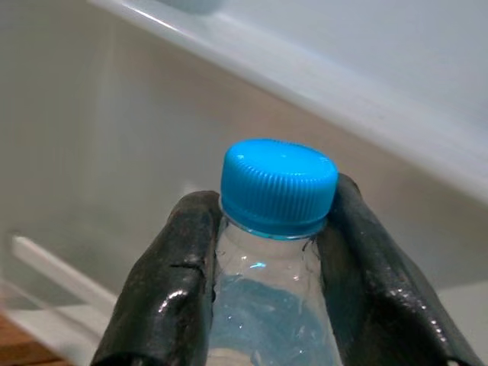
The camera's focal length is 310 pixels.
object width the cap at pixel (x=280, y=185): 2.8 cm
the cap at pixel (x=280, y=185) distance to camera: 6.8 cm
